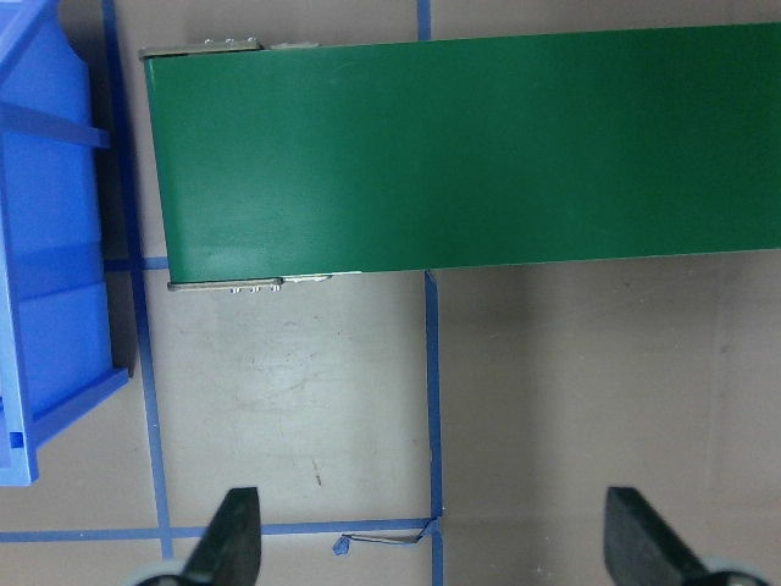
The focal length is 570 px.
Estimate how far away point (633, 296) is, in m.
0.468
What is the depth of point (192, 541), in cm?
50.1
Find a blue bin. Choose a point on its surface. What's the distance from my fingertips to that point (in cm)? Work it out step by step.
Where the fingertips would meet: at (437, 498), depth ≈ 16.0 cm
Blue bin: at (57, 372), depth ≈ 38.9 cm
Ahead = object depth - fingertip depth = 38.9 - 16.0 = 22.9 cm
Right of the fingertips ≈ -24.4 cm
Down from the fingertips ≈ -0.4 cm
Distance = sqrt(ahead^2 + right^2 + down^2) = sqrt(22.9^2 + (-24.4)^2 + (-0.4)^2) = 33.5 cm
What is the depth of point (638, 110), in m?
0.378
